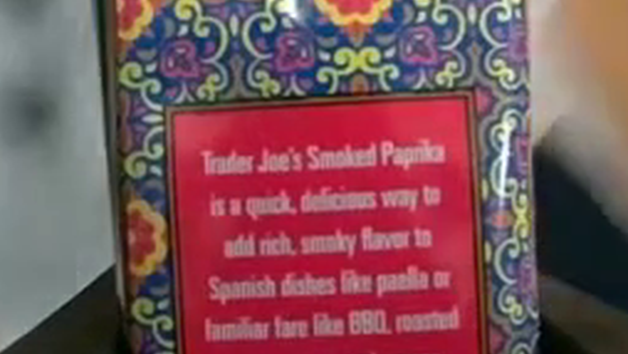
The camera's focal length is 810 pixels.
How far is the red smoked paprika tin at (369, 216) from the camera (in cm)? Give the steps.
Physical span ≈ 4.0 cm
Edges: (120, 220), (531, 215)
Span in the image = √((531 - 120)² + (220 - 215)²) = 411 px
Distance from the camera = focal length · physical span / span in the image = 810 · 4.0 / 411 = 7.9 cm
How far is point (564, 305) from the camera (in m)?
0.086
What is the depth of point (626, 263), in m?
0.319
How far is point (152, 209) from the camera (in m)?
0.078
